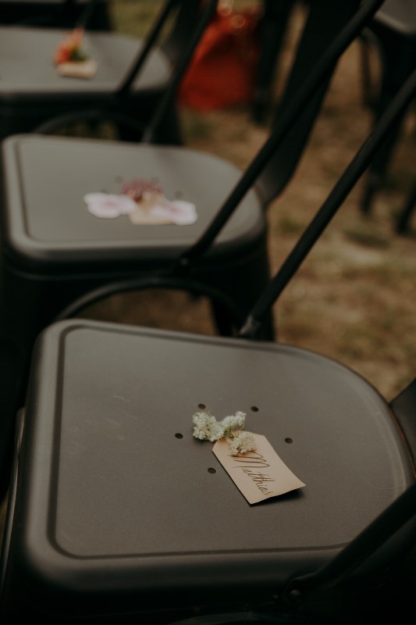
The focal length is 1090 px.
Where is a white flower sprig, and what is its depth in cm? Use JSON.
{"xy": [224, 430], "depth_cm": 109.4}
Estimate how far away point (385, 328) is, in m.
1.886
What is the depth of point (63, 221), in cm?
135.2
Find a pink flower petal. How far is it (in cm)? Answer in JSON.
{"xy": [108, 205], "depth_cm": 140.1}
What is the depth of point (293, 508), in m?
1.056
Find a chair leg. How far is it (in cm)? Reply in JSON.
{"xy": [390, 84], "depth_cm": 196.5}
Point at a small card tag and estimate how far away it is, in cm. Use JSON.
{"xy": [257, 470], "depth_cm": 108.0}
